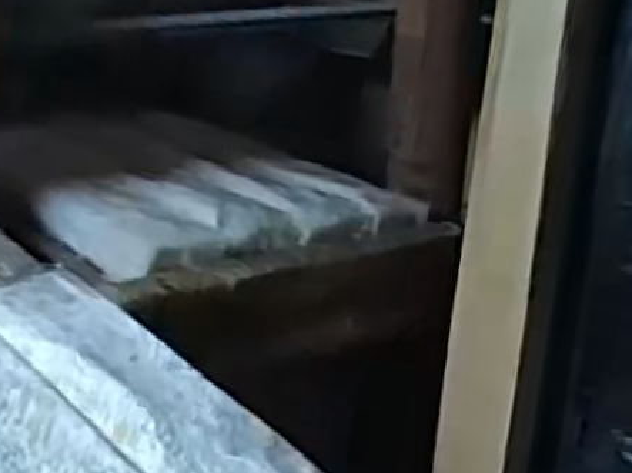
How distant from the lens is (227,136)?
3.707 ft

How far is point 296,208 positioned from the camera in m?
0.735

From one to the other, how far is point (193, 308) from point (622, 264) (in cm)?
28.8

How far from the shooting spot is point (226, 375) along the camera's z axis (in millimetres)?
718

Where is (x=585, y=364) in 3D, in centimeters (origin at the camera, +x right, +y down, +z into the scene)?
(17.0, 8.3, 65.1)

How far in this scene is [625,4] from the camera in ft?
1.958

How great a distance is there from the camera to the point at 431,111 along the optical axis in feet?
2.734

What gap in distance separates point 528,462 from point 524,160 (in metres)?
0.213

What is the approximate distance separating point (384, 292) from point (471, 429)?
0.378 feet

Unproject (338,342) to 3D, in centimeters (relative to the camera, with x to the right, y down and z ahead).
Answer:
(1.5, 7.9, 73.2)

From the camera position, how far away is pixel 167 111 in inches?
44.39

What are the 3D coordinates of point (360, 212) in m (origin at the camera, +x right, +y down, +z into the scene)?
(0.031, -0.017, 0.764)

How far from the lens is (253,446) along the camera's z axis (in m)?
0.410

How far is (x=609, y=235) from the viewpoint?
0.625 metres

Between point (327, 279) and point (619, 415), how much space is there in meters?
0.216

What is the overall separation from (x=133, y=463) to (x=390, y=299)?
362 mm

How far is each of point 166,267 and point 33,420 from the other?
244 mm

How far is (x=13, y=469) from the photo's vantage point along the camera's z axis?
382 millimetres
